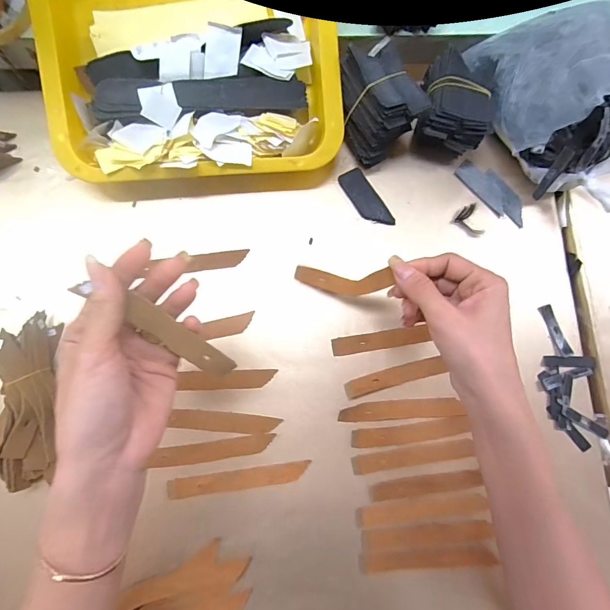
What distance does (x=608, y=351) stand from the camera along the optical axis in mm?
373

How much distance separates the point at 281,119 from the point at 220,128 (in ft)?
0.193

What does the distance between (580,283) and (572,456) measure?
0.554 ft

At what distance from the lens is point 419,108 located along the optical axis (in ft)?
1.104

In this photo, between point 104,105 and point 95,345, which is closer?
point 95,345

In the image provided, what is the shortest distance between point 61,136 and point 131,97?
0.069m

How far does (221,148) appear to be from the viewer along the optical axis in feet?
1.123

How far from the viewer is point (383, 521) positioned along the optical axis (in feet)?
1.116

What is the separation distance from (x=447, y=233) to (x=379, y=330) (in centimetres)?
12.3

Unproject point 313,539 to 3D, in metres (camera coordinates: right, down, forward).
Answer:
(0.008, 0.207, 0.336)

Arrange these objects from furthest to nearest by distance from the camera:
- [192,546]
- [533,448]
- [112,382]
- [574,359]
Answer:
[574,359]
[192,546]
[533,448]
[112,382]

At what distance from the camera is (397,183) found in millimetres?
387

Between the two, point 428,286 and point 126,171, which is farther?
point 126,171

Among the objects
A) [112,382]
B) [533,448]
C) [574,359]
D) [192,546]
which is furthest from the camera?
[574,359]

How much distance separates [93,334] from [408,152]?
0.337 metres

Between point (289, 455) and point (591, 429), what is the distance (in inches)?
11.41

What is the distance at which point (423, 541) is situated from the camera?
13.24 inches

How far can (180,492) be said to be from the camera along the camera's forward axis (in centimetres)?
33.4

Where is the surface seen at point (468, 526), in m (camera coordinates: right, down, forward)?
(0.144, 0.196, 0.336)

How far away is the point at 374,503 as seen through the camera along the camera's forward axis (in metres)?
0.343

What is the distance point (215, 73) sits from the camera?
352 millimetres

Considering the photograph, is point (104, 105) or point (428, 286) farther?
point (104, 105)

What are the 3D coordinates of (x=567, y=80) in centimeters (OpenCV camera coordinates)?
(22.1, -18.9, 32.1)
